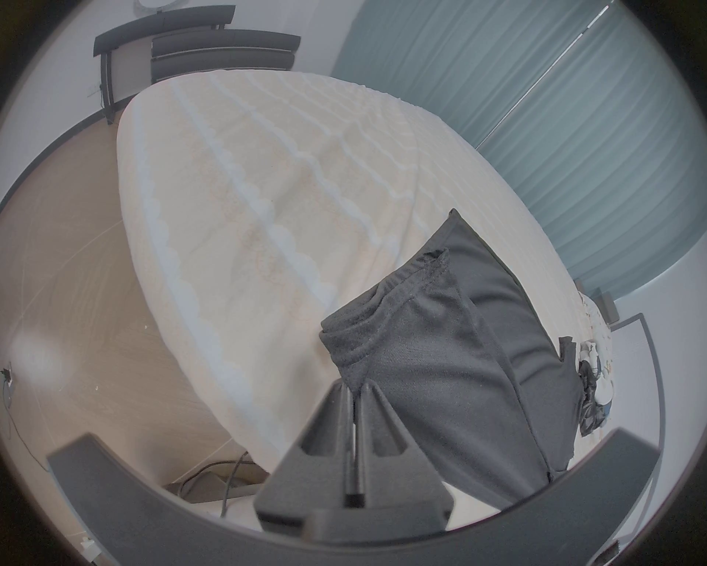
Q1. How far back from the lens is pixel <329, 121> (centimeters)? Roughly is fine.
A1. approximately 24 cm

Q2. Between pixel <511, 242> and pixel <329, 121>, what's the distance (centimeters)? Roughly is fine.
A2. approximately 43 cm

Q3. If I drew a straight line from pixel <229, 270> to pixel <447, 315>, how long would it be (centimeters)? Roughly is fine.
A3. approximately 17 cm

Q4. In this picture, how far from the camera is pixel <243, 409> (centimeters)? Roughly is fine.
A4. approximately 8 cm

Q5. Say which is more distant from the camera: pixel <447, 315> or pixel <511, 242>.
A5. pixel <511, 242>

